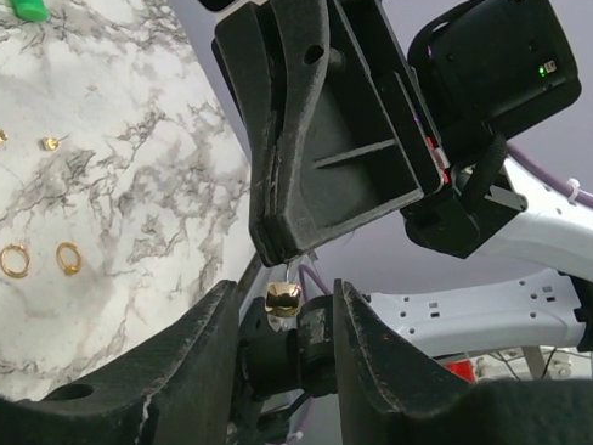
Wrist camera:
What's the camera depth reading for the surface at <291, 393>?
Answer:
approx. 59.1 cm
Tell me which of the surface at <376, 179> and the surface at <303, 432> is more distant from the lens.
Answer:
the surface at <303, 432>
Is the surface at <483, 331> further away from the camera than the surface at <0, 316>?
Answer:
yes
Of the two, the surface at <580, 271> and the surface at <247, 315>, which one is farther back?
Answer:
the surface at <247, 315>
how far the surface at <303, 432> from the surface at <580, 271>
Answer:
approx. 38.5 cm
